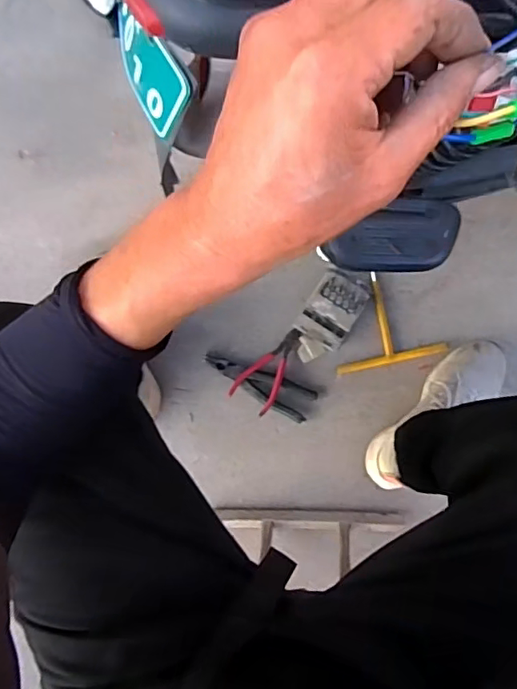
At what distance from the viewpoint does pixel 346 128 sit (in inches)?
7.68

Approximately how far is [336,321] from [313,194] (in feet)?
2.044

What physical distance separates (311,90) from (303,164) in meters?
0.026

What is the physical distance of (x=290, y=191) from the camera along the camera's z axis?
21.2cm

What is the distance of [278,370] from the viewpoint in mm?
844

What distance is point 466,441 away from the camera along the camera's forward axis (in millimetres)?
544

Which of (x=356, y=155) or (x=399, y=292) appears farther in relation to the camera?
(x=399, y=292)

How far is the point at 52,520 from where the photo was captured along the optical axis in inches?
15.54

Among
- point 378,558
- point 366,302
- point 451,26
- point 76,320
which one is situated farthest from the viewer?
point 366,302

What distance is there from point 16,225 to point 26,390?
71.0cm

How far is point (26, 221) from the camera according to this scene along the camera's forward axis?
895 millimetres

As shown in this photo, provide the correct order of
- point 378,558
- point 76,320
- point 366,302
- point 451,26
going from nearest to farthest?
point 451,26, point 76,320, point 378,558, point 366,302

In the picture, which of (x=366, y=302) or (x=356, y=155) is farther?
(x=366, y=302)

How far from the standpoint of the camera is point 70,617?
41.8 centimetres

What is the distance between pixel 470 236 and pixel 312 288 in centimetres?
25.9

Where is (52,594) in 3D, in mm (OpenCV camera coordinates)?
(-159, 194, 406)

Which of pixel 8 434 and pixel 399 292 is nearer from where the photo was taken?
pixel 8 434

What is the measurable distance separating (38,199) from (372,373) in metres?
0.617

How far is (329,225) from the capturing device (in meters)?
0.228

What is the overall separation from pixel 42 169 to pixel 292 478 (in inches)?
25.78

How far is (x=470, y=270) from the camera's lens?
84.6 cm

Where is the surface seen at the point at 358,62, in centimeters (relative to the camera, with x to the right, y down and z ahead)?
(3.4, -9.4, 18.3)

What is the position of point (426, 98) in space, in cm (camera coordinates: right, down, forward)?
(6.6, -9.6, 21.2)
